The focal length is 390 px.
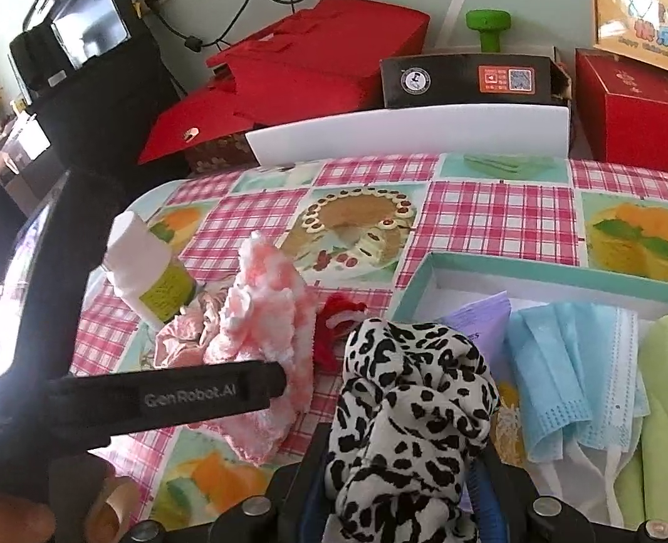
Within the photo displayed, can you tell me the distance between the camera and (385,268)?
0.892 feet

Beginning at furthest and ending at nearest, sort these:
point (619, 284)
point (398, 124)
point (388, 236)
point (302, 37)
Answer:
point (302, 37)
point (398, 124)
point (388, 236)
point (619, 284)

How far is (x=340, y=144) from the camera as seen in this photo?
1.486 ft

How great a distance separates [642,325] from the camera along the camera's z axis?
0.547ft

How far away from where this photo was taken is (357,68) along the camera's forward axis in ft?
1.322

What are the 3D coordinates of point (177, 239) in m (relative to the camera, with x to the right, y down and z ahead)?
(-0.181, -0.041, 0.418)

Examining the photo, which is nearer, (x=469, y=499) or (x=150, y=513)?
(x=469, y=499)

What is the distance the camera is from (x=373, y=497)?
0.258 ft

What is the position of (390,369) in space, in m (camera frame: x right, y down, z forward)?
(0.016, 0.027, 0.104)

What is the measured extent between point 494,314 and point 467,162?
20.6cm

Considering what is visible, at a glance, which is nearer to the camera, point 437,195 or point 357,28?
point 437,195

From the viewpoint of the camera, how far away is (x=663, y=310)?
158 millimetres

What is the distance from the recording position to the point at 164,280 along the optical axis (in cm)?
28.4

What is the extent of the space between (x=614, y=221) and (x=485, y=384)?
0.220 meters

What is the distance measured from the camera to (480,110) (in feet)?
1.160

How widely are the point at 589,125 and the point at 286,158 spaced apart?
395mm

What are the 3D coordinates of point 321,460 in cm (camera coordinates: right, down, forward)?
(-0.5, 4.9, 9.2)

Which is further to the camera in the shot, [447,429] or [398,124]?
[398,124]

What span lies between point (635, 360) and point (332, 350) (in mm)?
170

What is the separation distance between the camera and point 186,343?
10.43 inches

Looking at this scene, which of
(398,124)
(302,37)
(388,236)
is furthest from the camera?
(302,37)

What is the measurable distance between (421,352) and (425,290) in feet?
0.388
